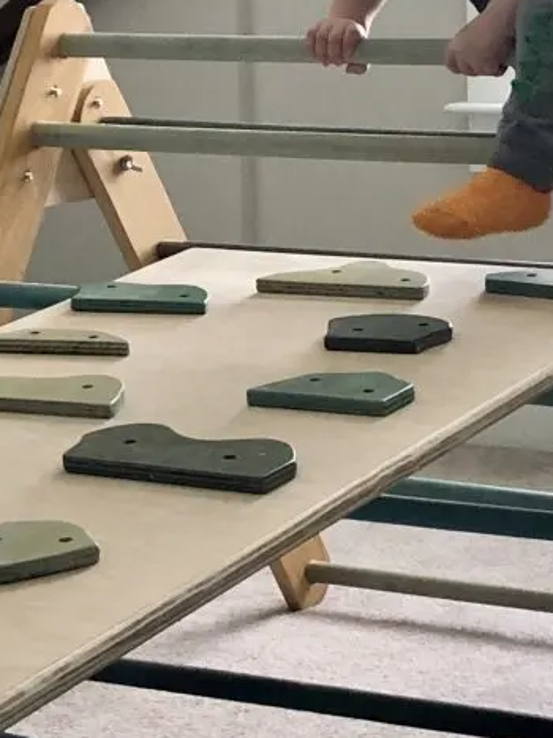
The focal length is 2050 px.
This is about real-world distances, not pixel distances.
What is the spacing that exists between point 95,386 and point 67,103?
1.94ft

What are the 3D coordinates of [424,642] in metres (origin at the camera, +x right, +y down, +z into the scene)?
(0.16, 0.29, 2.19)

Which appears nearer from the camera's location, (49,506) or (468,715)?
(49,506)

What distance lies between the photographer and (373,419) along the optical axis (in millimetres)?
1285

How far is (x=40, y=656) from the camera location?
0.93m

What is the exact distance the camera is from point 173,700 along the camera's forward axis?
6.74ft

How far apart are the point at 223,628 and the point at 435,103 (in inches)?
35.1

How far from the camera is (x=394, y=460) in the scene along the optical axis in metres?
1.19

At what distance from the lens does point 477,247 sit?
9.20 ft

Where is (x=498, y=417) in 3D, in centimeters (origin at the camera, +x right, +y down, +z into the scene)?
(14, 3, 132)

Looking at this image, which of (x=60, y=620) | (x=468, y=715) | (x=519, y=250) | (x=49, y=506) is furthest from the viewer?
(x=519, y=250)

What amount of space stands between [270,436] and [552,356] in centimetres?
26

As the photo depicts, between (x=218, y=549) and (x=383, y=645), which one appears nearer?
(x=218, y=549)

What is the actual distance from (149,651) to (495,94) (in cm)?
98

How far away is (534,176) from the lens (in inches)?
65.2

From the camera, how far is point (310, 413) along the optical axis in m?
1.31

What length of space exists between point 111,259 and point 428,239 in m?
0.50

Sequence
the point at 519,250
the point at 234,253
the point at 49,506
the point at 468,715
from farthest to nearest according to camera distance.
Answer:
the point at 519,250 → the point at 234,253 → the point at 468,715 → the point at 49,506

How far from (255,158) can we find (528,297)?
1318 mm

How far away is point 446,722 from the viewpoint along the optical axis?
1553mm

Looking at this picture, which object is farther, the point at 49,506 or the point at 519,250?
the point at 519,250

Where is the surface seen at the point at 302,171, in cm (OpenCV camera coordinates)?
(4, -28, 288)

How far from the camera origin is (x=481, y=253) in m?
2.80
